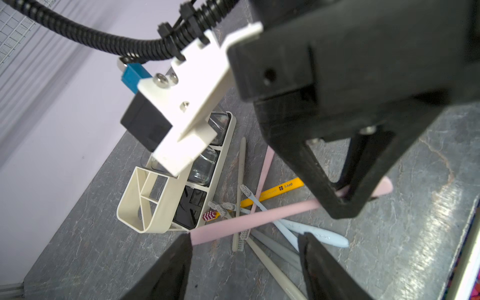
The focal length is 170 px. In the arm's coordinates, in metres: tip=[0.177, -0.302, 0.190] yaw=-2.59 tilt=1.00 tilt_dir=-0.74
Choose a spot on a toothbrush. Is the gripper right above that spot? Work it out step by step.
Toothbrush: pixel (325, 236)
Where the gripper would land: (291, 240)
Error right in the picture ≈ 0.046 m
Error up in the picture ≈ 0.004 m
Picture right, in the arm's axes = (cos(yaw), sin(yaw)) = (cos(-2.59), sin(-2.59)) = (-0.852, -0.524)
Picture up, in the arm's axes = (-sin(yaw), cos(yaw)) = (0.524, -0.852)
Move = error right × picture right + error up × picture up = 0.046 × (-0.852, -0.524) + 0.004 × (0.524, -0.852) = (-0.037, -0.028) m
New position = tip + move = (0.177, -0.302) + (-0.037, -0.028) = (0.140, -0.330) m
Length of the move = √((-0.037)² + (-0.028)²) = 0.046 m
Lined up (within 0.02 m)? 0.046 ≥ 0.02, so no
